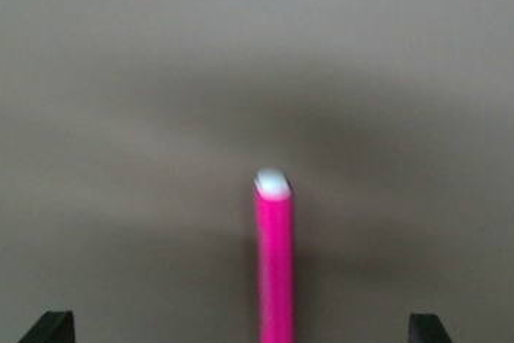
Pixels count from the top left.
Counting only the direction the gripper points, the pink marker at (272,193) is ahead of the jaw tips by 10.8 centimetres.
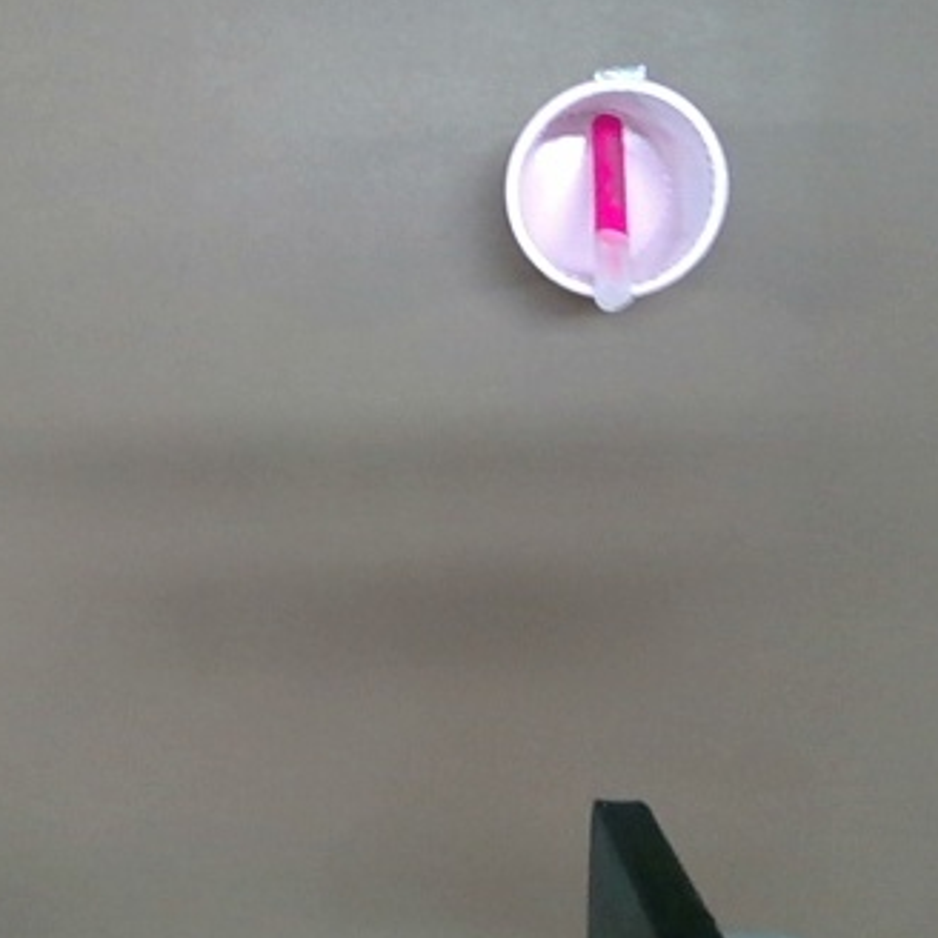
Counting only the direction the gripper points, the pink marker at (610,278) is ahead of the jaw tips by 29.5 centimetres.
